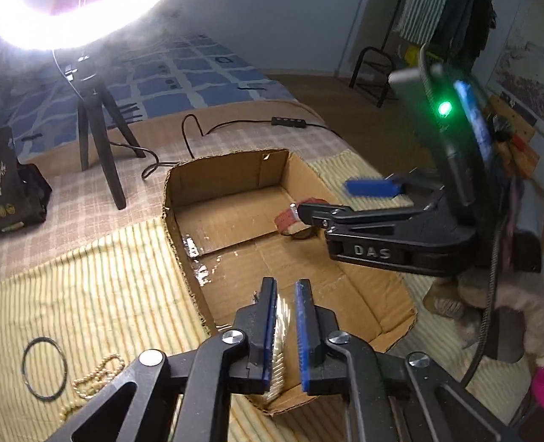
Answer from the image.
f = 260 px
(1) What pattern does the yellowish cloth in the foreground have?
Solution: The yellowish cloth has a pattern of stripes.
(2) How far is it from point (396, 289) over to the yellow striped bedcover at (93, 291)?
Solution: Measured point to point, point (396, 289) and the yellow striped bedcover at (93, 291) are 314 mm apart.
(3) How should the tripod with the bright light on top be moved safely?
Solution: Hold its legs and mind the cable.
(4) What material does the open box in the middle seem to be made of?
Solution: The open box seems to be made of brown cardboard.
(5) Estimate the depth separation of point (105, 61) relative to point (466, 239).
Solution: Point (105, 61) sits deeper in the scene than point (466, 239), by 617 mm.
(6) Point (295, 221) is how far from the camera?
Solution: As far as I can tell, point (295, 221) is 266 mm from the camera.
